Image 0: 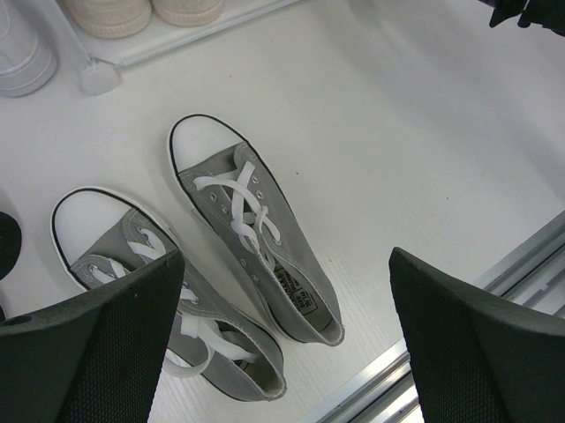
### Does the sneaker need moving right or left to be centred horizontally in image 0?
Right.

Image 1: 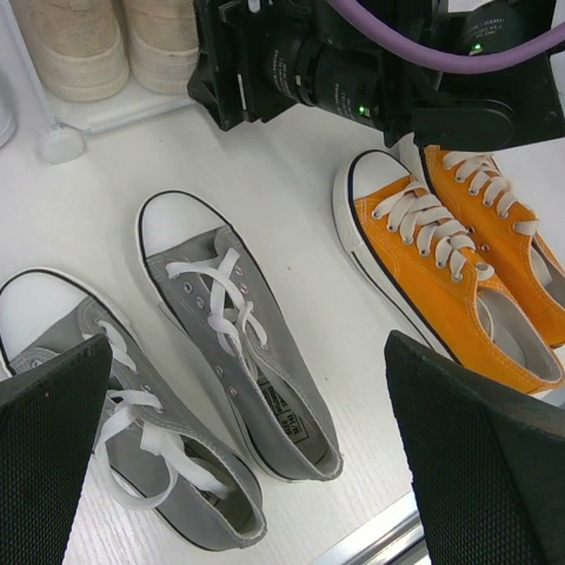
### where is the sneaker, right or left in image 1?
Left.

